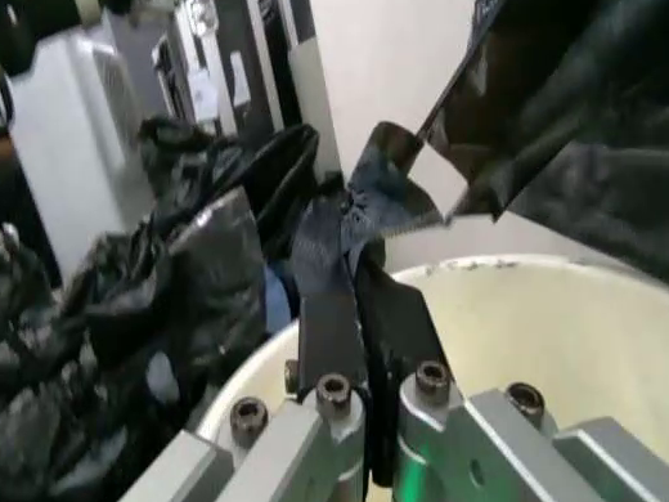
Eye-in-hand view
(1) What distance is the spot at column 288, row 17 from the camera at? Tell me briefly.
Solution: Maybe 53.0 inches.
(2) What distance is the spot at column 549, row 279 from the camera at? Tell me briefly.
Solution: Maybe 10.9 inches.
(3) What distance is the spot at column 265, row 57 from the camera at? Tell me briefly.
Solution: Maybe 50.4 inches.
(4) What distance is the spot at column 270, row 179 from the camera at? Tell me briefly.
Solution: Maybe 41.3 inches.
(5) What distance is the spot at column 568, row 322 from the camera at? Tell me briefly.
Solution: Maybe 10.6 inches.
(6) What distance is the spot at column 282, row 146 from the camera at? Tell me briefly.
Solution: Maybe 41.9 inches.
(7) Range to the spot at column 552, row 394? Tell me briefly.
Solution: It's 10.9 inches away.
